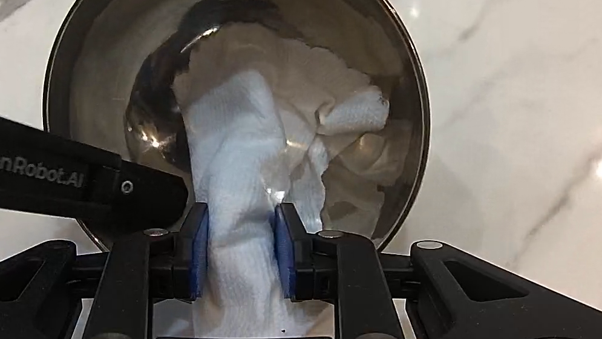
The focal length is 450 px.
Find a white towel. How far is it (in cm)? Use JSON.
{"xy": [269, 106], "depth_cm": 14.2}
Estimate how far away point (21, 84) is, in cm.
29.3
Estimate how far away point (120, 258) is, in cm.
7.9
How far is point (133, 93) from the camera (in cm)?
14.9
